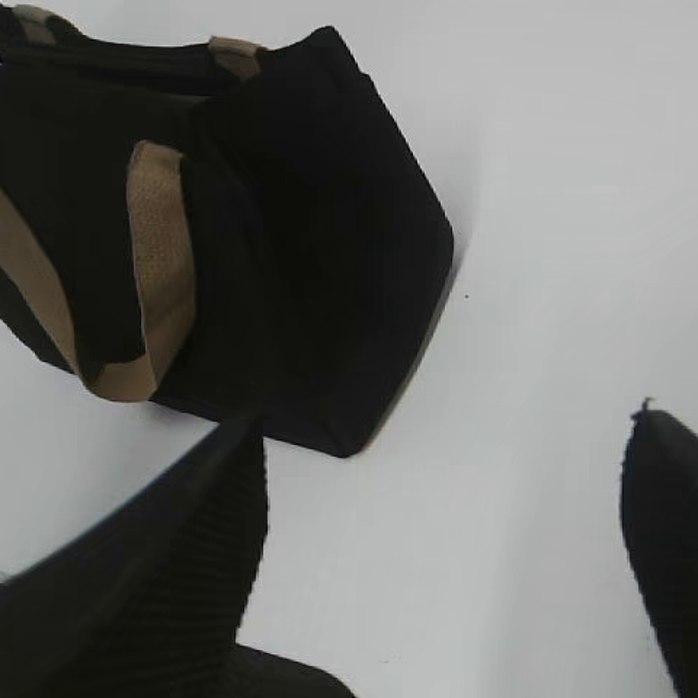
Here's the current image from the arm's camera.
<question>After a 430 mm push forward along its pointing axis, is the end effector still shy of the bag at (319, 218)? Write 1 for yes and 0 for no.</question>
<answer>0</answer>
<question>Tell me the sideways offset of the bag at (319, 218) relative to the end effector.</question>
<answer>53 mm to the left, approximately.</answer>
